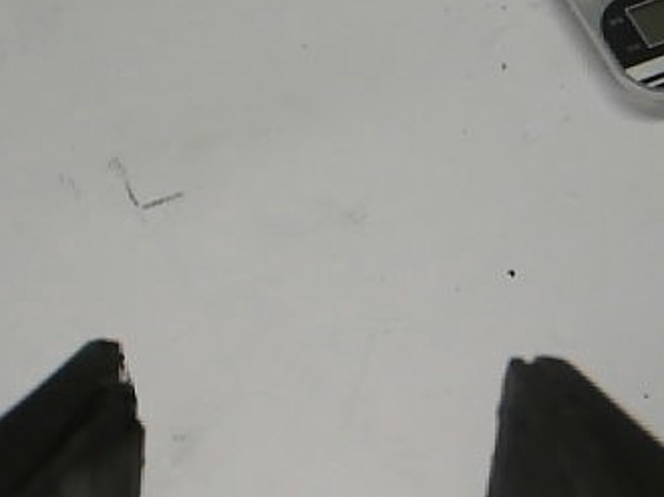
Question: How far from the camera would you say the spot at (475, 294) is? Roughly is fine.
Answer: roughly 38cm

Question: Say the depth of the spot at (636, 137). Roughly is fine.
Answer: roughly 40cm

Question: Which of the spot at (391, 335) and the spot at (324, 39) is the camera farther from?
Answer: the spot at (324, 39)

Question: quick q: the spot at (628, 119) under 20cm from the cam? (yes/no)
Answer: no

